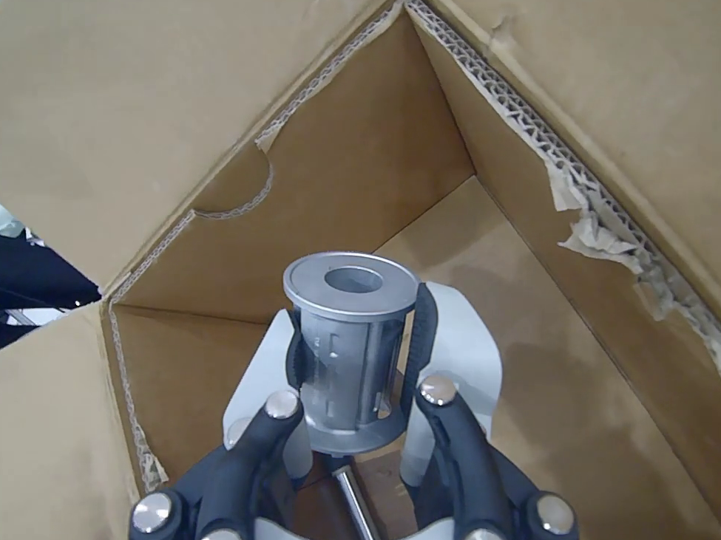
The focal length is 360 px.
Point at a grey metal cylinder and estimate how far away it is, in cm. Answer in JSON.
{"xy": [350, 322], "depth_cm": 10.5}
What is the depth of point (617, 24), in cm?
7.6
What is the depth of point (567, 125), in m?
0.094
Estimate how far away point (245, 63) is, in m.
0.145
